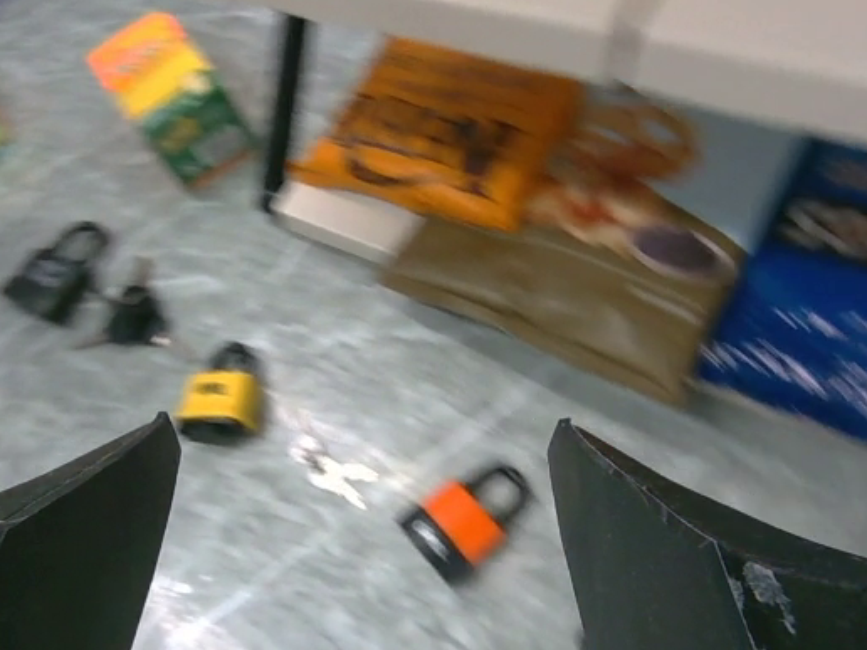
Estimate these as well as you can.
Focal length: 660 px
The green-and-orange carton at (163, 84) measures 7.1 cm across.
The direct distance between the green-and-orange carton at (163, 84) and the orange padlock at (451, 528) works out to 38.4 cm.
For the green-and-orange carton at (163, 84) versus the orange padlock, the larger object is the green-and-orange carton.
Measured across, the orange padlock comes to 4.3 cm.
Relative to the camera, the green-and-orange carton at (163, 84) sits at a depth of 49.4 cm.
